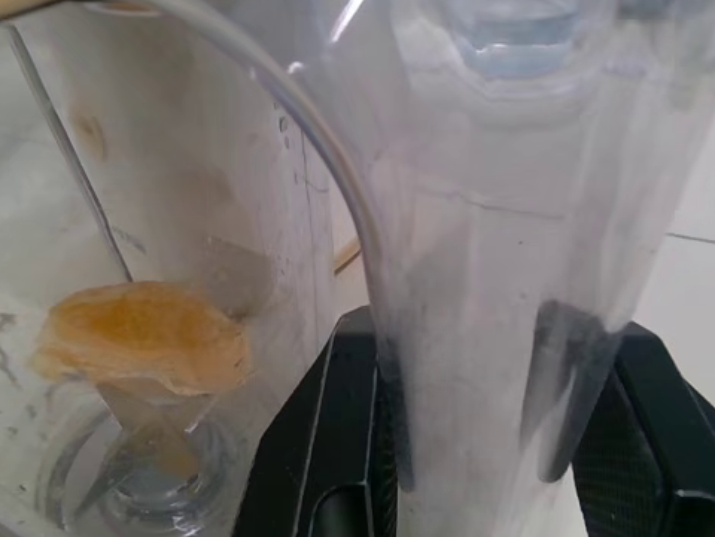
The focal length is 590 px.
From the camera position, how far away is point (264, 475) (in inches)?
2.43

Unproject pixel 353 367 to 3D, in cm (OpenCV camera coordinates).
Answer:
(0.0, 1.2, 7.0)

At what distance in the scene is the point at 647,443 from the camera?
0.202 ft

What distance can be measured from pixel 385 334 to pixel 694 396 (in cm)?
3.7

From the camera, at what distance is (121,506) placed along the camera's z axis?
0.12 meters

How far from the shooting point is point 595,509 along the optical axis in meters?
0.07

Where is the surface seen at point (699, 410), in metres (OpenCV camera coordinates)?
(0.039, 0.016, 0.065)

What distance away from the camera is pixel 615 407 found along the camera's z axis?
6.7cm

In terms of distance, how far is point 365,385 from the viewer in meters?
0.07

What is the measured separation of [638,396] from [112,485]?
0.10 meters

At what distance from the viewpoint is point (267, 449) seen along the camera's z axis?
6.4 centimetres

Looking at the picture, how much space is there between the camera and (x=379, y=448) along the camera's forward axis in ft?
0.22

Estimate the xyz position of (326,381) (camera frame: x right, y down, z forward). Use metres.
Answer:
(-0.004, 0.013, 0.070)

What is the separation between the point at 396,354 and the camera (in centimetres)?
6.9
